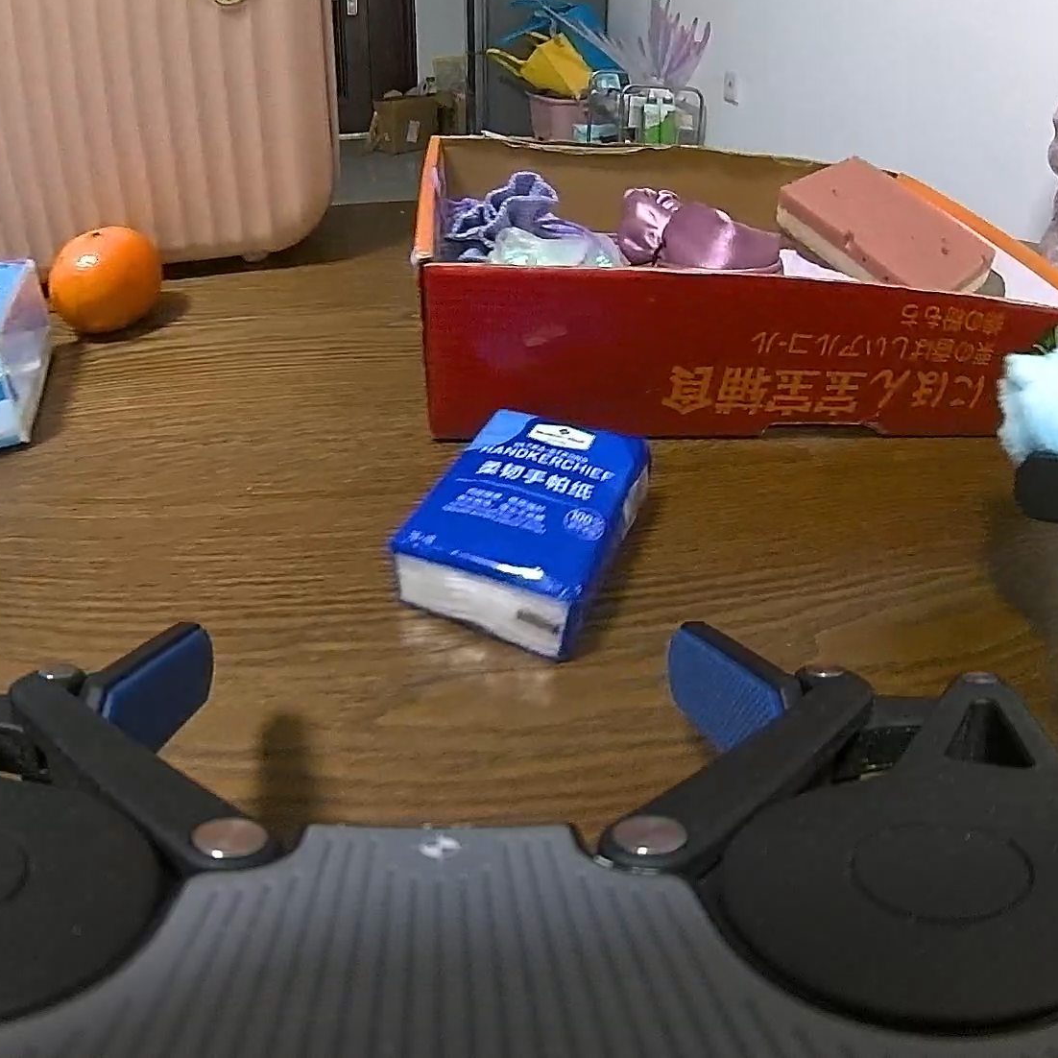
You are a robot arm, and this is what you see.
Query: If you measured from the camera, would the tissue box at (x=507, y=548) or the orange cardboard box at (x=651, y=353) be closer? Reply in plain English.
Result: Of the tissue box at (x=507, y=548) and the orange cardboard box at (x=651, y=353), the one in front from the camera's view is the tissue box.
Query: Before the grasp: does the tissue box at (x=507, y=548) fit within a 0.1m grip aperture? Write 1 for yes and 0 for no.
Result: 1
